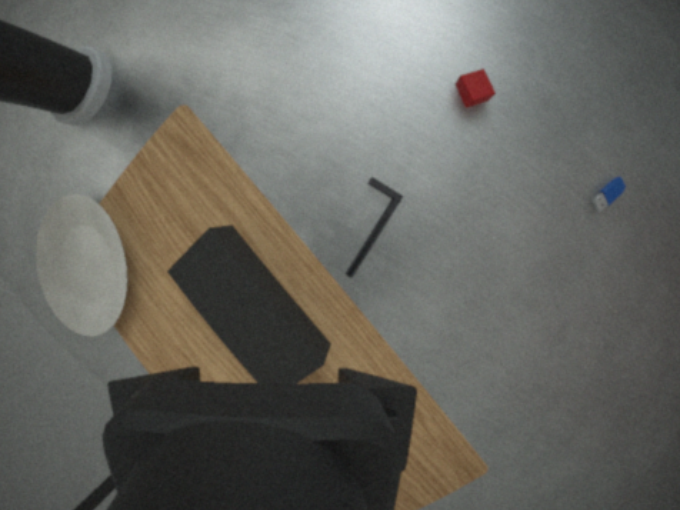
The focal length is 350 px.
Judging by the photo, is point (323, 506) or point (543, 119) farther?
point (543, 119)

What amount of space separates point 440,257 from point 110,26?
0.417 m

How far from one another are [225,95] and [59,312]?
29.8cm

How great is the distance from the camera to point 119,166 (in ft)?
0.938

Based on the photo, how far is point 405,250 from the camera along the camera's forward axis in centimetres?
27.1

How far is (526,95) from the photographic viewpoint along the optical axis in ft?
0.800

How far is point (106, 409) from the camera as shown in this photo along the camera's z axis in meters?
1.168

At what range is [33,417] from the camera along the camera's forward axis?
127.3cm

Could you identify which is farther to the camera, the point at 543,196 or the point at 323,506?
the point at 543,196

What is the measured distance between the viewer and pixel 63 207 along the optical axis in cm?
28.1

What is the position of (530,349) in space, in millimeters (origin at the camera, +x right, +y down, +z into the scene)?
(170, 81, 270)

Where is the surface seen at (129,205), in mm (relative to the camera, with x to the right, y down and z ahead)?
(-201, -49, 289)

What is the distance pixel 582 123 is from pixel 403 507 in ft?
1.345

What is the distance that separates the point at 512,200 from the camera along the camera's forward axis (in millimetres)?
257

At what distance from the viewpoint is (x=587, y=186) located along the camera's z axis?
24.7 centimetres

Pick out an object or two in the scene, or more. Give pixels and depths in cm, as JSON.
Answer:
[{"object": "hex key", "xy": [379, 225], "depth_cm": 26.4}, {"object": "block", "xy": [249, 307], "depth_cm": 24.2}, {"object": "plate", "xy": [82, 265], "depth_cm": 30.0}, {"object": "USB stick", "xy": [609, 193], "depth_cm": 23.8}]

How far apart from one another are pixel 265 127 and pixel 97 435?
1.708 m
